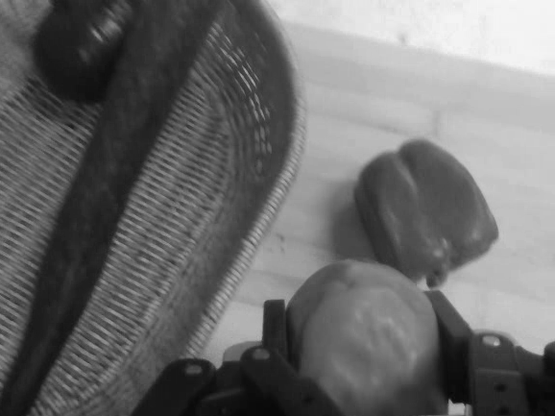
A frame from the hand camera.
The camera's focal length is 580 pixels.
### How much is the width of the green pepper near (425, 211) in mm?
69 millimeters.

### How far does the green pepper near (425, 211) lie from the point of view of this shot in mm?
316 millimeters.

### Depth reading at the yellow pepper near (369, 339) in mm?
148 millimeters.

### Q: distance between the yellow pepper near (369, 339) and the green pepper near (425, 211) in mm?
184 millimeters.

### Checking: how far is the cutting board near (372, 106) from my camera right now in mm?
402 millimeters.

